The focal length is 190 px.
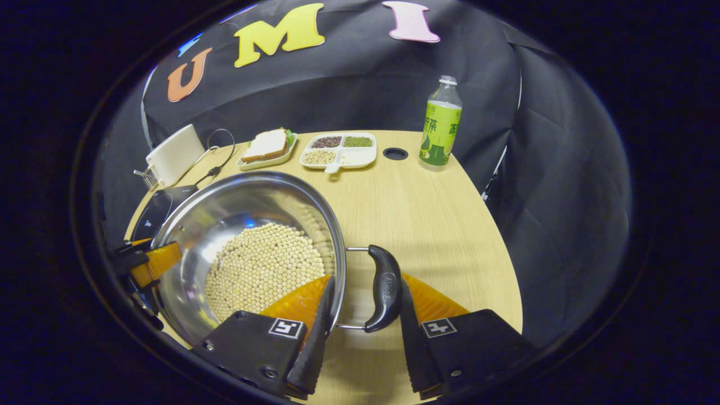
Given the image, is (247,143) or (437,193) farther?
(247,143)

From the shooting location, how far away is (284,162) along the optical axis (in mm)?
390

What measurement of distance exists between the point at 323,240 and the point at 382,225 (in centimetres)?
10.3

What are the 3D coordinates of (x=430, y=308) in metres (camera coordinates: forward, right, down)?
(0.083, 0.039, 0.066)

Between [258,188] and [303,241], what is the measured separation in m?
0.100

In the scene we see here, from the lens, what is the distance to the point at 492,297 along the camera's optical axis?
6.24 inches

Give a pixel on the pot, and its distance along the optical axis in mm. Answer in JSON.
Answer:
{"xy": [247, 253], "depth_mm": 193}

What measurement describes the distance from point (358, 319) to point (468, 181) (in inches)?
13.35

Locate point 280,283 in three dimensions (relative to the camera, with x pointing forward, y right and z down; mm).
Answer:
(167, -89, 96)

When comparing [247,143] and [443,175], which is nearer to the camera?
[443,175]

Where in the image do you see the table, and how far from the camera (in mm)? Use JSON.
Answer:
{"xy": [427, 225], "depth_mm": 252}

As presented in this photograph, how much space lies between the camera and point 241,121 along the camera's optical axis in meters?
0.523

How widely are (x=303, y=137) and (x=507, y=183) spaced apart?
0.844 m

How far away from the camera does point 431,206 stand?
10.96 inches

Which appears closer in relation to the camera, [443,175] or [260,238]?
[260,238]

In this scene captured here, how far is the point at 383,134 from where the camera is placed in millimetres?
477

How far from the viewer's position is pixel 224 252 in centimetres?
19.0

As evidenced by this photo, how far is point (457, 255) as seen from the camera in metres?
0.212

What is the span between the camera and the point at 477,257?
20.5 centimetres
